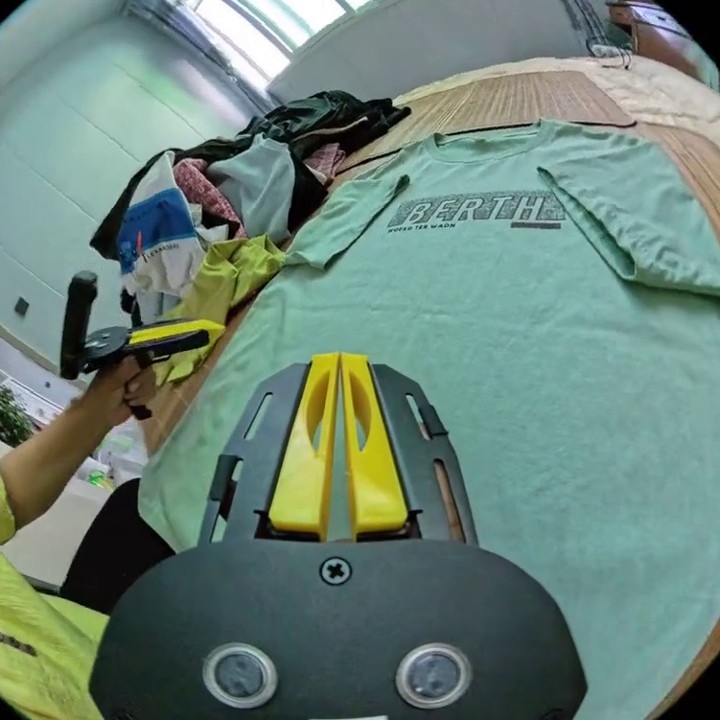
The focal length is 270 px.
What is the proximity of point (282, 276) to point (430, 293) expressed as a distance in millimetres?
277

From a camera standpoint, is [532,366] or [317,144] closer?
[532,366]

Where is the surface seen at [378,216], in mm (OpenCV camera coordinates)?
(31, -226, 389)

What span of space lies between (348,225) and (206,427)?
373 millimetres

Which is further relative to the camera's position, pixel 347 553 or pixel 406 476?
pixel 406 476

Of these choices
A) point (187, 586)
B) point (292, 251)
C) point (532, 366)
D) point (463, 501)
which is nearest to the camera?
point (187, 586)

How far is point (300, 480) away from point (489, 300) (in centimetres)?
21.7

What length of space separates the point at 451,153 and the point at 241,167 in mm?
502

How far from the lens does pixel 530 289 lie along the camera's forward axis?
7.92 inches

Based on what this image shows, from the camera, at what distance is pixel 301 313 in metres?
0.34

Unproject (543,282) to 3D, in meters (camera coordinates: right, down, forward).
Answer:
(0.159, -0.067, 0.197)

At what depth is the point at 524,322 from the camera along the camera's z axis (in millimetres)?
191

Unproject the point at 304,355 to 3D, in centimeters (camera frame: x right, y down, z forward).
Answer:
(-6.1, -0.6, 29.2)

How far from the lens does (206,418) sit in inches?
12.59

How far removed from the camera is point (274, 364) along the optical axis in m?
0.31

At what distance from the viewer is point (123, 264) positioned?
0.49 metres

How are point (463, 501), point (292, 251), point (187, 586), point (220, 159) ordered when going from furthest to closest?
1. point (220, 159)
2. point (292, 251)
3. point (463, 501)
4. point (187, 586)

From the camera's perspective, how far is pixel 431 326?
23.6 centimetres

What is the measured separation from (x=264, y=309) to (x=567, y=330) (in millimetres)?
392

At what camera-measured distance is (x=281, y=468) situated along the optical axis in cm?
7.0

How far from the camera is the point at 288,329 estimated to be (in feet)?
1.11

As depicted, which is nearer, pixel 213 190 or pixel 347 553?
pixel 347 553

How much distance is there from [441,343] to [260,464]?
18.6 cm
